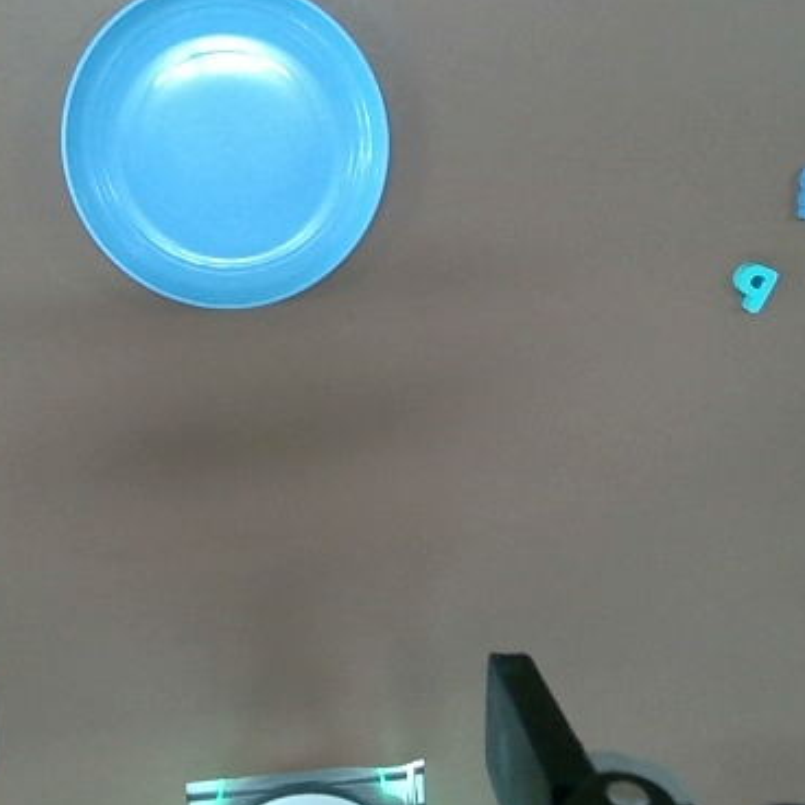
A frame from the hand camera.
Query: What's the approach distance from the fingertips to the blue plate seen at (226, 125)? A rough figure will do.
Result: About 377 mm.
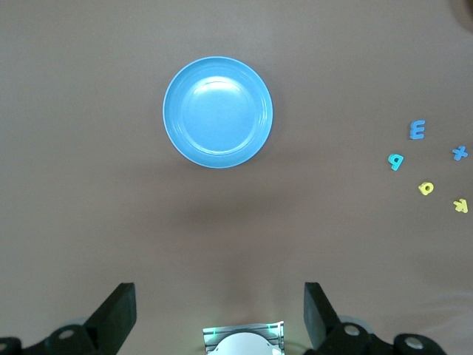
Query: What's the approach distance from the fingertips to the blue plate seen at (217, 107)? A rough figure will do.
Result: About 380 mm.
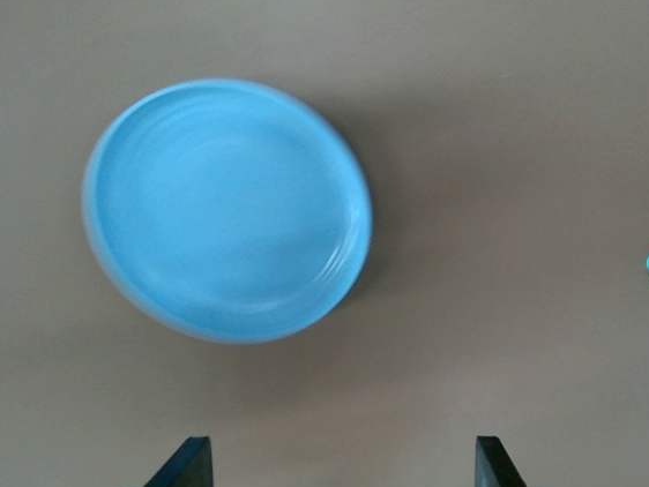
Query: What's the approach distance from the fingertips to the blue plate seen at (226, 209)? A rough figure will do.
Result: About 180 mm.
